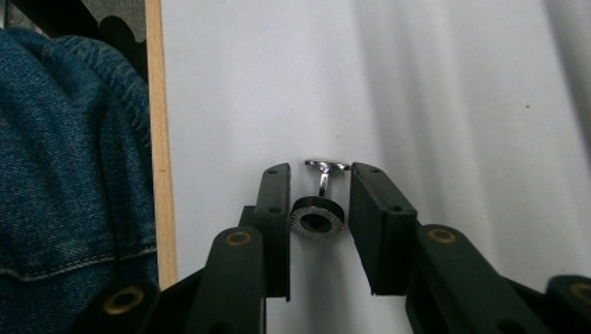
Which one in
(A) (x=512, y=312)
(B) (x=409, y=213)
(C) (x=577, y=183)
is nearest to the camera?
(A) (x=512, y=312)

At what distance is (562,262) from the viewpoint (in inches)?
4.05

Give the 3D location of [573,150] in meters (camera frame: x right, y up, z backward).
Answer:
(0.100, 0.006, -0.108)

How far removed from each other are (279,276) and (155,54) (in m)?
0.109

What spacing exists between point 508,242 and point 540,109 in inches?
2.00

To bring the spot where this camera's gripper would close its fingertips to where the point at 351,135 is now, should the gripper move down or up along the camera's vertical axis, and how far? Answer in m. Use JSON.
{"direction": "up", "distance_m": 0.018}

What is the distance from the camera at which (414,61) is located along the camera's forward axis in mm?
117

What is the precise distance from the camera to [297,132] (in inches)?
4.57

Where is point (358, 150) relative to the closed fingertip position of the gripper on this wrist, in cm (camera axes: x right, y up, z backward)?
(1.5, 1.2, -0.1)

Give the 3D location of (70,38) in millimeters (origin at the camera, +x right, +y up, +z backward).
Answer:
(-185, 106, -247)

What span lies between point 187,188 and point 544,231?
12.9cm

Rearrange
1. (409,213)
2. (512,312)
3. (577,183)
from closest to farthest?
(512,312), (409,213), (577,183)

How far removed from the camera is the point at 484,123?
111 mm

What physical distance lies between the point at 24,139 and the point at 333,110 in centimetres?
13.8

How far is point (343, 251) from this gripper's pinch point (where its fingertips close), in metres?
0.025

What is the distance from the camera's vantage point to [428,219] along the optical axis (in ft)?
0.354

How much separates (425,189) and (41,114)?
0.585 ft

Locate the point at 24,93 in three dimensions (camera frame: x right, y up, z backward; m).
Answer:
(-0.134, 0.036, -0.149)

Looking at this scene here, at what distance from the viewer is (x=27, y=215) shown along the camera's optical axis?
124 millimetres

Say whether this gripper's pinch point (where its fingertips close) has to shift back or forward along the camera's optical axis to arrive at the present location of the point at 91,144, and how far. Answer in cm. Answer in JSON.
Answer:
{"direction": "forward", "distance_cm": 3.7}

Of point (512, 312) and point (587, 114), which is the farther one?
point (587, 114)

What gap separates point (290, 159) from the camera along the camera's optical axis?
0.377 ft

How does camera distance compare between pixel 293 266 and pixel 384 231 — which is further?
pixel 293 266

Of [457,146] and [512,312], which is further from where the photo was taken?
[457,146]

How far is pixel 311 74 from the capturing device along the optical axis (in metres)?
0.119

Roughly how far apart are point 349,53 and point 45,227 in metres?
0.144

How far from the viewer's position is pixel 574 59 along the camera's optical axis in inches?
4.42
